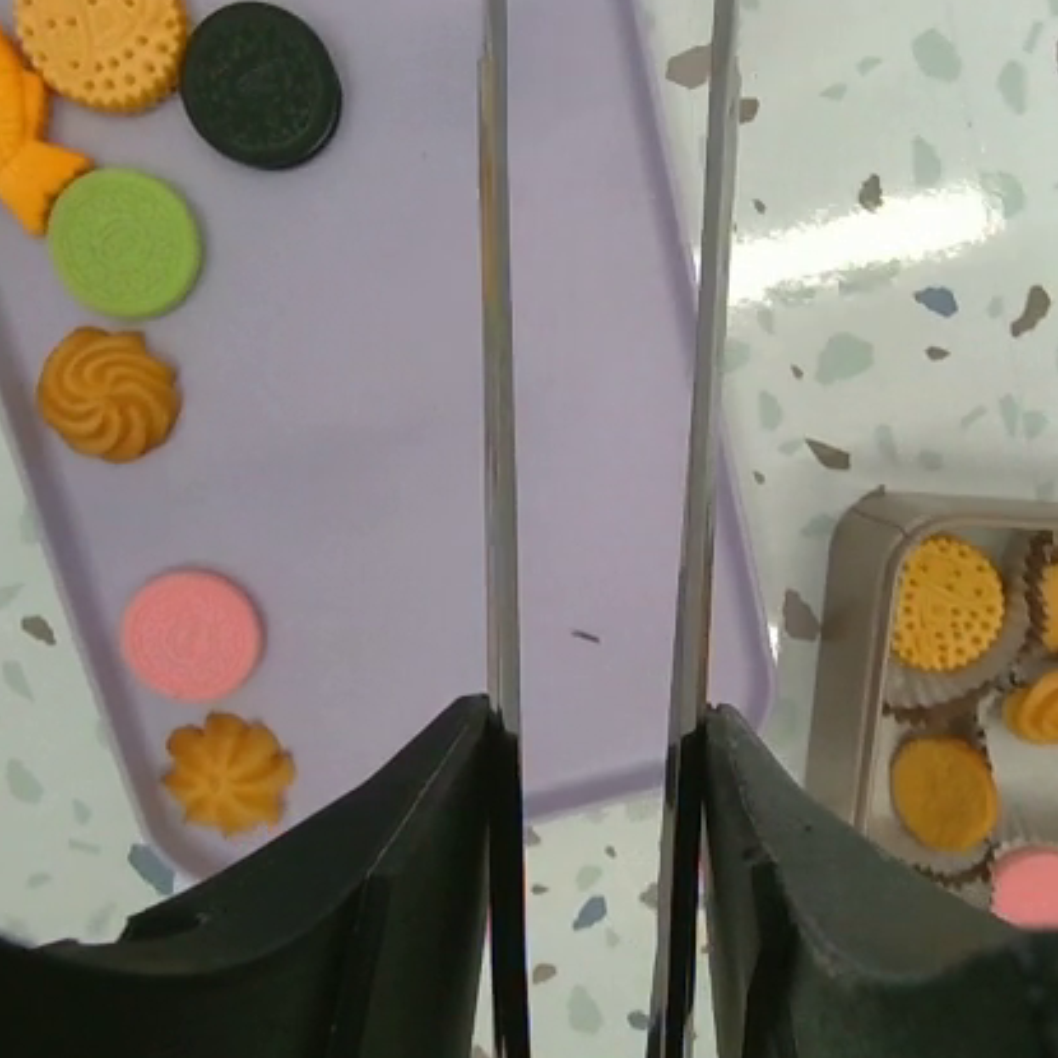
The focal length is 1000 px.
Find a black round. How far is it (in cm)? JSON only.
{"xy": [258, 82], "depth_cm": 29.5}
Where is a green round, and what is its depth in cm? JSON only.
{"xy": [126, 240], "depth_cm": 30.0}
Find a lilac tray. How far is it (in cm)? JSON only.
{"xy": [368, 444], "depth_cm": 32.7}
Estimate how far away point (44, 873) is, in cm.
34.1
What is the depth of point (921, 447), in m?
0.352
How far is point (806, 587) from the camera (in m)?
0.356
